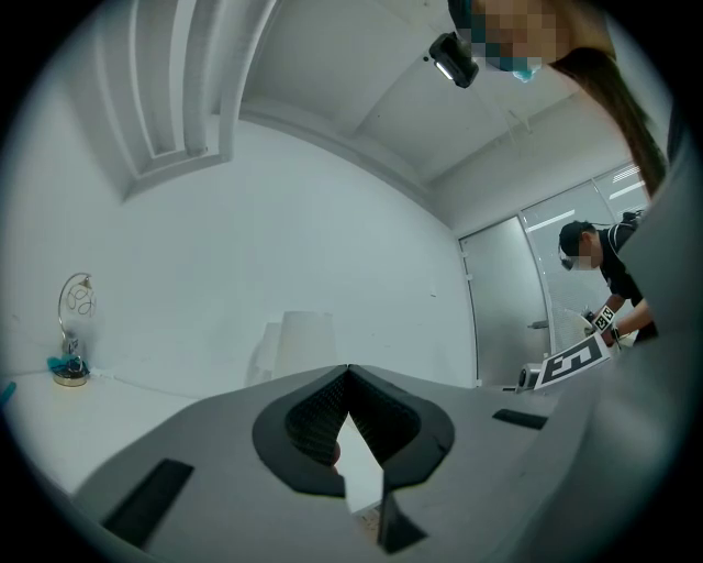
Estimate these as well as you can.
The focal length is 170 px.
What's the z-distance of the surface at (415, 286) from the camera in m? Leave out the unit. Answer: 1.34
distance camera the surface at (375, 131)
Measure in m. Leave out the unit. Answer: 1.67
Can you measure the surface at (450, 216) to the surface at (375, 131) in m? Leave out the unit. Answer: 1.61
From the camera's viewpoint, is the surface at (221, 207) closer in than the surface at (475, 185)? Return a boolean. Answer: true
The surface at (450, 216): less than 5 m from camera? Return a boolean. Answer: true
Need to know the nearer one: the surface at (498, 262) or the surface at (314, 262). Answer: surface at (314, 262)
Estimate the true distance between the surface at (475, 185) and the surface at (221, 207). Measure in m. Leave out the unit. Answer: 2.95
